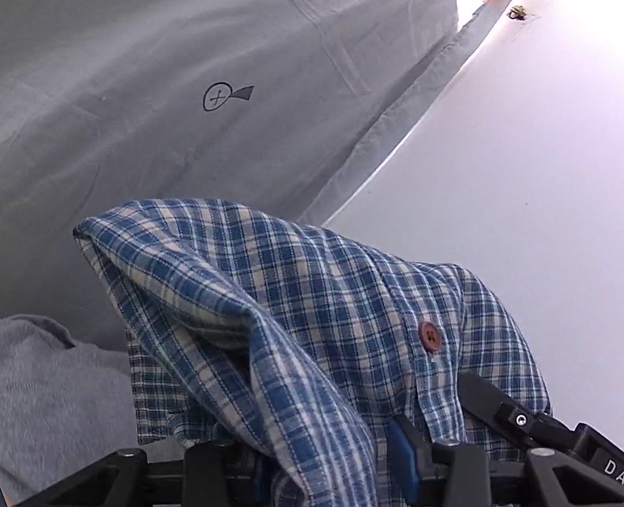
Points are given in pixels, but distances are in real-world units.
Q1. How far is the spot at pixel <580, 301> away from the spot at pixel <463, 138>? Reply in plain English.
A1. The straight-line distance between the spot at pixel <580, 301> and the spot at pixel <463, 138> is 8.5 in.

Q2. Tell me the distance from the camera to the spot at pixel <279, 100>. Reply in plain English.
A2. Relative to the camera, the spot at pixel <279, 100> sits at a depth of 14.2 in.

Q3. Using depth, how far is the spot at pixel <149, 90> from the spot at pixel <130, 460>? Reply in plain English.
A3. The spot at pixel <130, 460> lies at a distance from the spot at pixel <149, 90> of about 11.2 in.

Q4. Next, the distance between the spot at pixel <279, 100> and the spot at pixel <298, 450>. Reply in plain English.
A4. The spot at pixel <298, 450> lies at a distance from the spot at pixel <279, 100> of about 12.9 in.

Q5. When you look at this photo, can you tell me which of the two, the spot at pixel <580, 301> or the spot at pixel <298, 450>, is positioned farther away from the camera that took it? Reply in plain English.
A5. From the camera's viewpoint, the farther of the spot at pixel <580, 301> and the spot at pixel <298, 450> is the spot at pixel <580, 301>.

